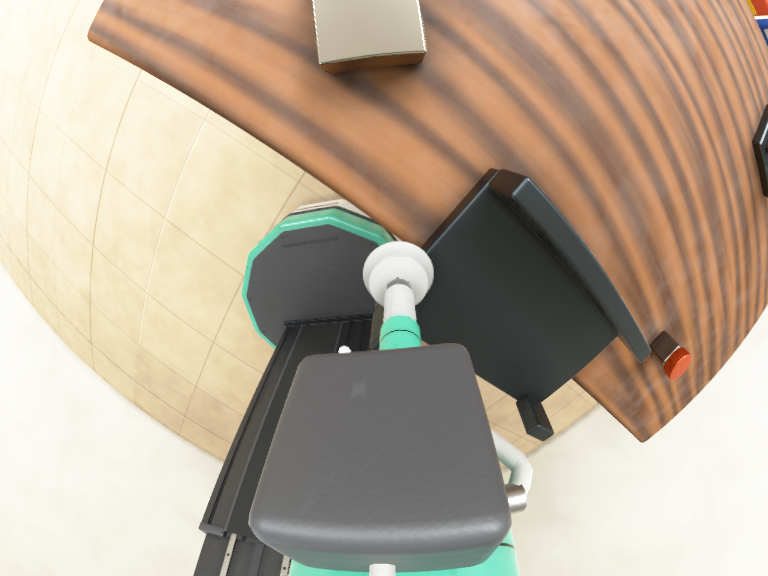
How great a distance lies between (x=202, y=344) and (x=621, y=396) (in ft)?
5.252

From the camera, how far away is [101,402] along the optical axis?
1.458m

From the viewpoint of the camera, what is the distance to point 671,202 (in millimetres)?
193

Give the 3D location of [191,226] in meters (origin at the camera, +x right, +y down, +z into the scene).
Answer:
(-0.774, -0.247, 1.022)

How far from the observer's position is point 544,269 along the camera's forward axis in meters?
0.212

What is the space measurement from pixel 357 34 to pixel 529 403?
0.339 m

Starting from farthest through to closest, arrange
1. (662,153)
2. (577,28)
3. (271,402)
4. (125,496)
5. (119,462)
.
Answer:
1. (119,462)
2. (125,496)
3. (271,402)
4. (662,153)
5. (577,28)

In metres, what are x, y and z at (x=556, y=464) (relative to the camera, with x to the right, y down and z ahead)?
(1.099, 1.125, 1.466)

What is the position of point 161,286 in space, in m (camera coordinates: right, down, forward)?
(-1.056, -0.007, 1.156)

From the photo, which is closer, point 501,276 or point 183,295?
point 501,276

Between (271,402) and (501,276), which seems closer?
(501,276)

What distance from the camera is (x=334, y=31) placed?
133mm

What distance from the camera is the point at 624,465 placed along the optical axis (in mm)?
1074

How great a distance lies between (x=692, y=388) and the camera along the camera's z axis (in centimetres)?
32.8

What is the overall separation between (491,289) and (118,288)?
178.4cm

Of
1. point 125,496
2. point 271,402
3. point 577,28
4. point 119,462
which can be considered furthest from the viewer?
point 119,462

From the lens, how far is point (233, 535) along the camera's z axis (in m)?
0.332

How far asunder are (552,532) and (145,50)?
7.449ft

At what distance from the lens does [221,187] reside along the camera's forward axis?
3.124 ft

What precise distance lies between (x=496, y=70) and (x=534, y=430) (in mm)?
307

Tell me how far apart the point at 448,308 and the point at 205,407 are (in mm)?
1916

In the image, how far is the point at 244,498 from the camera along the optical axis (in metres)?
0.400

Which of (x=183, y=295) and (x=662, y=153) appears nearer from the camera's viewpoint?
(x=662, y=153)
